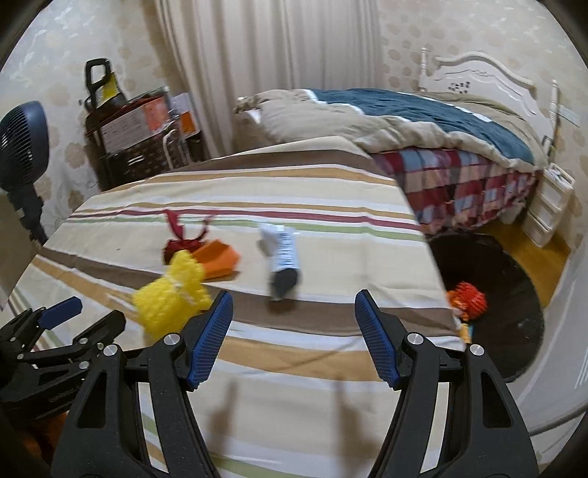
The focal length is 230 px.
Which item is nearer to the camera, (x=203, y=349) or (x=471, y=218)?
(x=203, y=349)

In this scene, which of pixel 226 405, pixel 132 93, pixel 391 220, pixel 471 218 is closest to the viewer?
pixel 226 405

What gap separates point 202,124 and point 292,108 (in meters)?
1.372

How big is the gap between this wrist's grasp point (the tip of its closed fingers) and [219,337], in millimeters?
53

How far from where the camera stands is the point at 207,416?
0.113m

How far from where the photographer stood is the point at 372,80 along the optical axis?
1892 millimetres

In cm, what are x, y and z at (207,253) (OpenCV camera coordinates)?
(-8.4, 1.6, 20.6)

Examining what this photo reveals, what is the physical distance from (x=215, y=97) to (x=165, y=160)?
3.161ft

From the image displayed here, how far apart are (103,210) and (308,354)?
1.664 feet

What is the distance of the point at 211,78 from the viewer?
4.727 ft

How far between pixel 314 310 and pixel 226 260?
0.311 ft

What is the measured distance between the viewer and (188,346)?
69 millimetres

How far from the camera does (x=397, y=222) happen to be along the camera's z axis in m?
0.254

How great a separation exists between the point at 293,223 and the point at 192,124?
1.692 meters

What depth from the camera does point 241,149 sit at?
190.2cm

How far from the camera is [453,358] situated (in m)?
0.063

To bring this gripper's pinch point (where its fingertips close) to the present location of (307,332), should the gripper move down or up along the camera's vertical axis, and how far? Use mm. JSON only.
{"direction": "down", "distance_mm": 37}

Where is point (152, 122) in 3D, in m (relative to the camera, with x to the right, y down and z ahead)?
(-0.749, -0.603, 0.905)

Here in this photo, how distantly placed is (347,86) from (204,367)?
246.5cm

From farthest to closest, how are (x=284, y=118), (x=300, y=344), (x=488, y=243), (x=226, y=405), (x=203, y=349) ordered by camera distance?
(x=284, y=118) → (x=488, y=243) → (x=300, y=344) → (x=226, y=405) → (x=203, y=349)

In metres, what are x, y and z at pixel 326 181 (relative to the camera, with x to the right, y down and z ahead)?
(0.047, -0.085, 0.336)

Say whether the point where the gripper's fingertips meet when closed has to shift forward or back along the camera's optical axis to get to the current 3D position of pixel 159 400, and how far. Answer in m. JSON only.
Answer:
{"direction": "back", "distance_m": 0.088}

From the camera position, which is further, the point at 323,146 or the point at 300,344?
the point at 323,146

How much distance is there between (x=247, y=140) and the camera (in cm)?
158.2

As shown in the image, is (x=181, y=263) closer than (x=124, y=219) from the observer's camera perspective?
Yes

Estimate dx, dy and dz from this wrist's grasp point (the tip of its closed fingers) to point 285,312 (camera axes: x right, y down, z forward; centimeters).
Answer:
(-0.9, 2.5, 5.1)

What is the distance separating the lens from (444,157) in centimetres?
52.3
